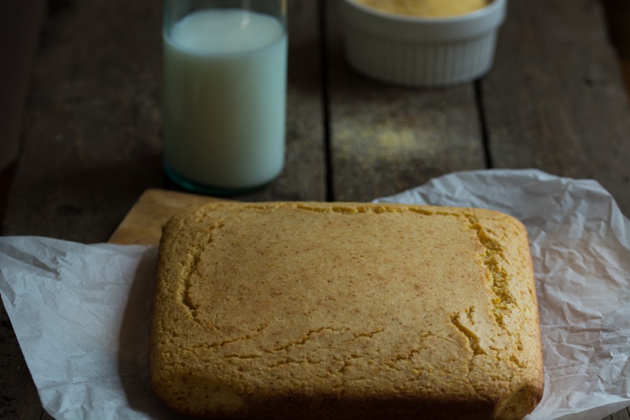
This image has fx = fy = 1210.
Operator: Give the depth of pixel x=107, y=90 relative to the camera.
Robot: 836 mm.
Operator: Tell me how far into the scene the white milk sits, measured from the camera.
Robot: 690 mm.
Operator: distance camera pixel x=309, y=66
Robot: 864 mm.
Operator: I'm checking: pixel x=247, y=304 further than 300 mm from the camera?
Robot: Yep.
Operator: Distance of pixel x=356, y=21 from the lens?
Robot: 816 mm.
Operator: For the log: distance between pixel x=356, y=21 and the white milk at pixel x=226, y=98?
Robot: 162 mm.
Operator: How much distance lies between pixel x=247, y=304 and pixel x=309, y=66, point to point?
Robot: 330 mm.
